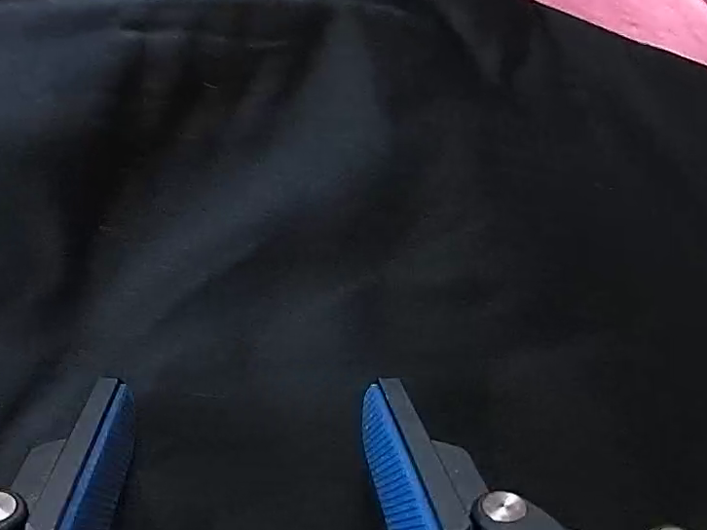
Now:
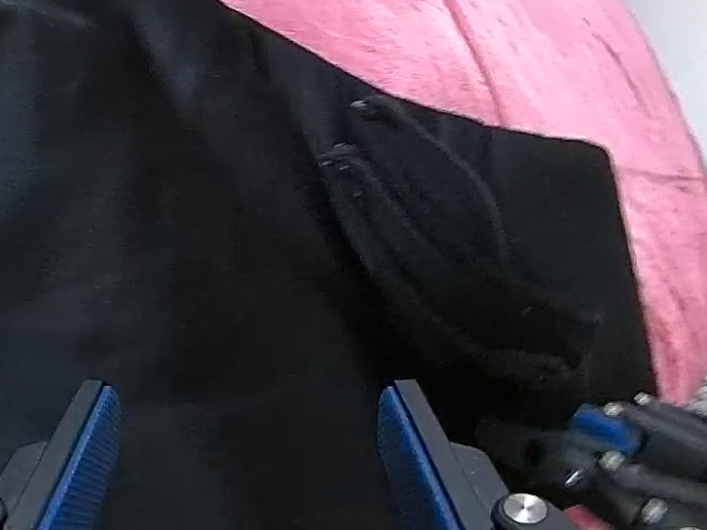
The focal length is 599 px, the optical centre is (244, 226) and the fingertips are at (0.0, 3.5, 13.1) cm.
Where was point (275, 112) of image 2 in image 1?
[578, 82]
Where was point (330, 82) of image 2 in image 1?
[620, 52]
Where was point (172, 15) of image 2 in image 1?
[469, 2]
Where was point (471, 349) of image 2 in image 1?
out of view
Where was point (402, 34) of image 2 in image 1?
[656, 8]
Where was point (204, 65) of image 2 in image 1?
[505, 45]
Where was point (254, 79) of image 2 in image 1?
[551, 54]
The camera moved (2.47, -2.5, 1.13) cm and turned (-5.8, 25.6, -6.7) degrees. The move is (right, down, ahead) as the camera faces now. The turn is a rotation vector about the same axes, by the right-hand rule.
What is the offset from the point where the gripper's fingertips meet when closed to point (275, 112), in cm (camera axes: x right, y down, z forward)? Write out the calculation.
Same point in image 1: (578, 82)
Lens distortion: too large to triangulate
Estimated depth ≈ 22.5 cm
Right of the camera = (x − centre x) × depth ÷ focal length = (275 − 244) × 22.5 ÷ 599 = 1.2 cm
Down from the camera = (y − centre y) × depth ÷ focal length = (112 − 226) × 22.5 ÷ 599 = -4.3 cm
From the fingertips = (right, down, depth) − fingertips = (1.2, -4.3, 22.5) − (0.0, 3.5, 13.1) = (1.2, -7.8, 9.4) cm
If I closed now, would that point be between the fingertips? no
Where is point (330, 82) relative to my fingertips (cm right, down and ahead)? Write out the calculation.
Same point in image 1: (620, 52)
Lens distortion: too large to triangulate
Estimated depth ≈ 24.8 cm
Right of the camera ≈ 3.7 cm
Down from the camera ≈ -6.1 cm
From the fingertips = (right, down, depth) − fingertips = (3.7, -6.1, 24.8) − (0.0, 3.5, 13.1) = (3.7, -9.6, 11.7) cm
If I closed now, would that point be between the fingertips? no
